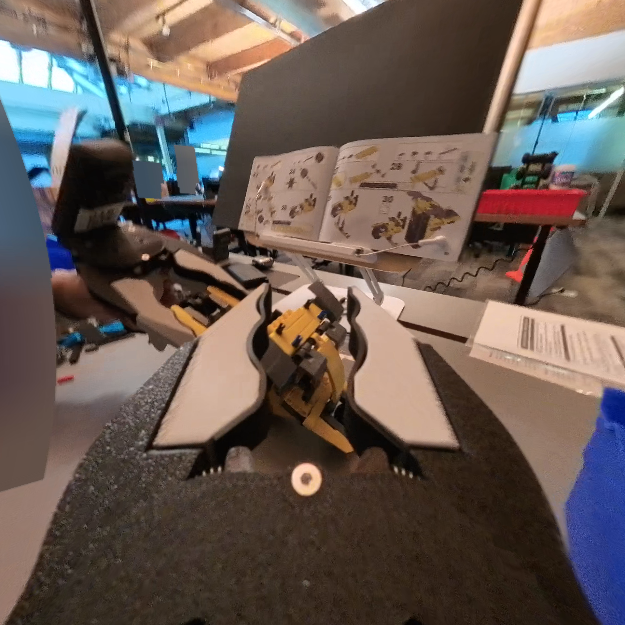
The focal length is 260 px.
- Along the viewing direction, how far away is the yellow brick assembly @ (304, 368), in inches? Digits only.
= 7.5
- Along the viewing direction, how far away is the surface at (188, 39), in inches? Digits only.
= 187.2
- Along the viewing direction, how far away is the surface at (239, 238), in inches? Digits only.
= 119.2
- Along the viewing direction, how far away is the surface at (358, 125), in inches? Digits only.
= 13.2
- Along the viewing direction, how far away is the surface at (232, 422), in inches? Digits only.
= 2.6
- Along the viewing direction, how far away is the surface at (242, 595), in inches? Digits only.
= 1.5
